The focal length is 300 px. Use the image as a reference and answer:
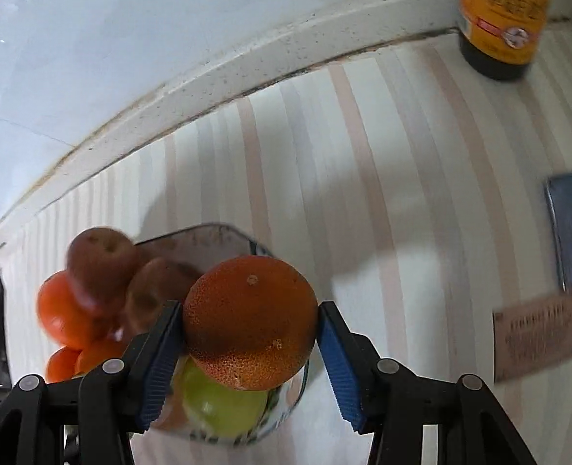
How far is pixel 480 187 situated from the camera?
0.162m

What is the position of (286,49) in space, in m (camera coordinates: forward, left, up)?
(0.199, -0.004, 0.138)

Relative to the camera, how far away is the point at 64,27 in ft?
0.415

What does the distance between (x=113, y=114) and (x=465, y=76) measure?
0.309 m

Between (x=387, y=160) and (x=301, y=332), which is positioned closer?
(x=301, y=332)

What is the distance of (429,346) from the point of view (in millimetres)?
160

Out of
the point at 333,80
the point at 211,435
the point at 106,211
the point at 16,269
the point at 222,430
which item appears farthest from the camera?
the point at 16,269

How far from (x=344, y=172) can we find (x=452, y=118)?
8.8 cm

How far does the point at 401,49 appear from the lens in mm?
192

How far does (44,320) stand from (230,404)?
0.189 meters

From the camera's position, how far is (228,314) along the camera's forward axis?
9.7 centimetres

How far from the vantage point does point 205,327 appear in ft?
0.316

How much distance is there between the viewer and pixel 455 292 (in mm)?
160

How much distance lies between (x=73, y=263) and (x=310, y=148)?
0.191 m

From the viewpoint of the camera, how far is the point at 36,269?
1.162 ft

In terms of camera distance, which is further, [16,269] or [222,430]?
[16,269]

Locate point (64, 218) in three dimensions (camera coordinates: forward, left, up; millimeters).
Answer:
(331, 302, 20)
